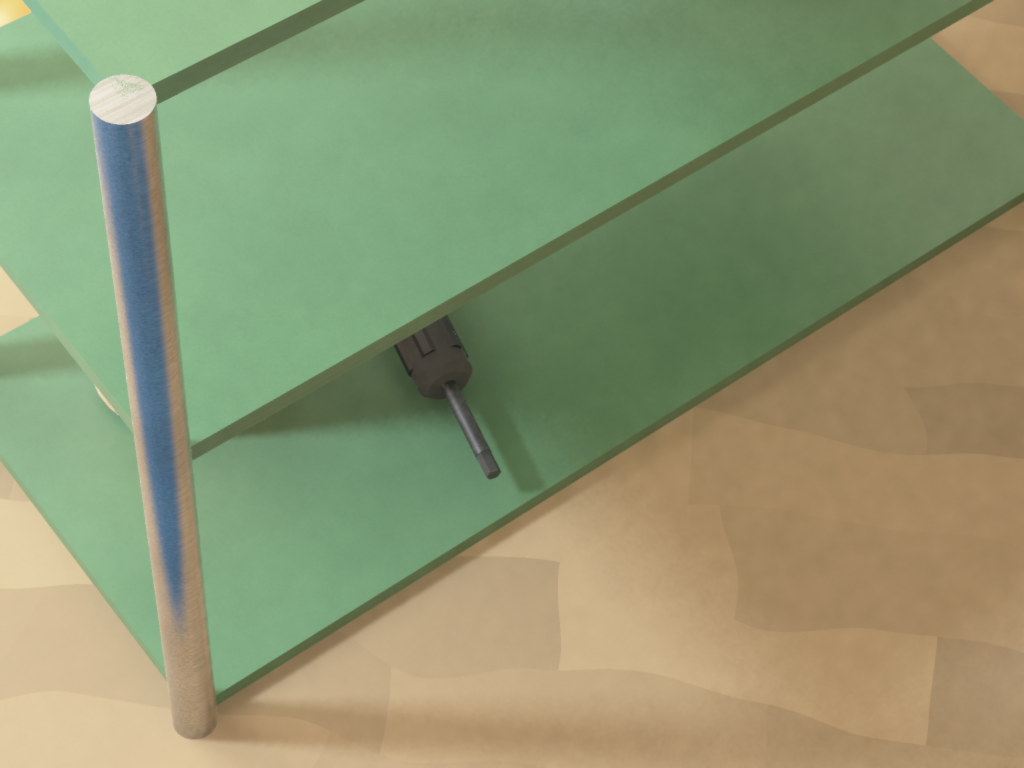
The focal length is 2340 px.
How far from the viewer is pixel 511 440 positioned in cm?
92.8

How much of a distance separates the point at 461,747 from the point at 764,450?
181mm

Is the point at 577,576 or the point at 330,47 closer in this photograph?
the point at 330,47

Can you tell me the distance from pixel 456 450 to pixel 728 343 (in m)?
0.125

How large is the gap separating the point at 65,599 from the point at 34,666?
3.0cm

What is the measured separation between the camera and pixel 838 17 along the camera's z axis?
843 millimetres

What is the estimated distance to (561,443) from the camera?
36.56 inches

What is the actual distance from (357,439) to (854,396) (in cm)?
20.5

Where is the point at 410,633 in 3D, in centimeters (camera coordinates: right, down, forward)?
(-3.8, 9.4, 88.5)

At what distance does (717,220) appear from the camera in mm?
999

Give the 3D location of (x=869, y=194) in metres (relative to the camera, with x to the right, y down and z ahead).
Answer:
(0.154, -0.082, 1.012)

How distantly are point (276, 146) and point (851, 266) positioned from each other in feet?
0.979

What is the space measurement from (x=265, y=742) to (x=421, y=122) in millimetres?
234

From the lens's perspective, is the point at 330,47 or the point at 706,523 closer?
the point at 330,47

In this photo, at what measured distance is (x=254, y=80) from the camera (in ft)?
2.655

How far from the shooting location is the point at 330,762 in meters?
0.852

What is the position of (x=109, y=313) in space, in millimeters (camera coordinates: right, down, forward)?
(-129, -23, 749)

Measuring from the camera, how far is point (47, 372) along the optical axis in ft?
3.064

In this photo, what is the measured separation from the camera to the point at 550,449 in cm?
92.7

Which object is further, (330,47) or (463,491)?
(463,491)

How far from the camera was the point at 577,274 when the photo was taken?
3.208ft
